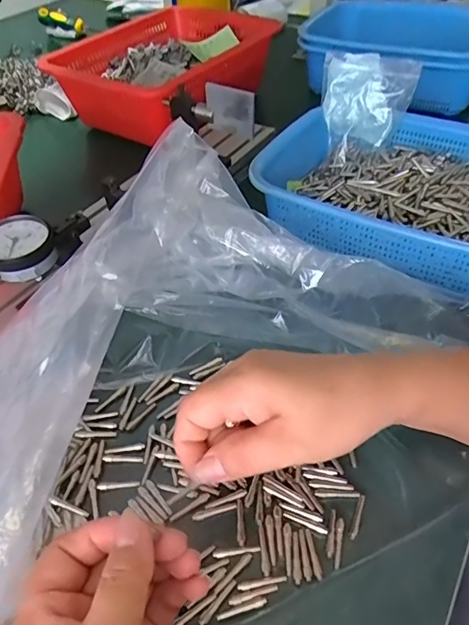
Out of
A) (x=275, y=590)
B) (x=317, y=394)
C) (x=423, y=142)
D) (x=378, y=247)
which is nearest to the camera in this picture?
(x=317, y=394)

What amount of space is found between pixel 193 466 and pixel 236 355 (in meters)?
0.136

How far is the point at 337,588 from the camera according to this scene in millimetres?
257

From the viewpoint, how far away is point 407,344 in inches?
14.18

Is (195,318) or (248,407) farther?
(195,318)

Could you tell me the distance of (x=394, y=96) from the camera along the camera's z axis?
0.489 m

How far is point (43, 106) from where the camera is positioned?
0.745m

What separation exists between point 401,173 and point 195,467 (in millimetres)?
363

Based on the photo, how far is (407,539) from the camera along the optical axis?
27.3 centimetres

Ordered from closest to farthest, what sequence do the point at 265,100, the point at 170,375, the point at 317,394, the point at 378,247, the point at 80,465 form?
1. the point at 317,394
2. the point at 80,465
3. the point at 170,375
4. the point at 378,247
5. the point at 265,100

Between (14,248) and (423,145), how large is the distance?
1.437 feet

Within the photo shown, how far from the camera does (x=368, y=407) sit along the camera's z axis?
245 millimetres

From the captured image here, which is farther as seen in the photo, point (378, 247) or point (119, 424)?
point (378, 247)

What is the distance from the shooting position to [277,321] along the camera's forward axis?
39.0 cm

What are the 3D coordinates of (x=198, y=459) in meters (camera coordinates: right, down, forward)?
(-0.020, 0.083, 0.256)

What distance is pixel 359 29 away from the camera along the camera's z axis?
0.816 metres

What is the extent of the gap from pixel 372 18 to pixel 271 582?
87.5cm

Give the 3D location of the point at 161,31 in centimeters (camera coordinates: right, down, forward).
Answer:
(-12.6, -48.5, 80.4)

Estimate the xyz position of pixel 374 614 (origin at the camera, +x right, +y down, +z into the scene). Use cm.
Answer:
(7.8, 16.8, 24.9)

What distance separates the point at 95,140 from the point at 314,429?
65.0cm

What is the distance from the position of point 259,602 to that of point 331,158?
1.513 feet

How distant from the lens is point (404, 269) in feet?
1.351

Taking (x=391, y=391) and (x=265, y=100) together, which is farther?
(x=265, y=100)
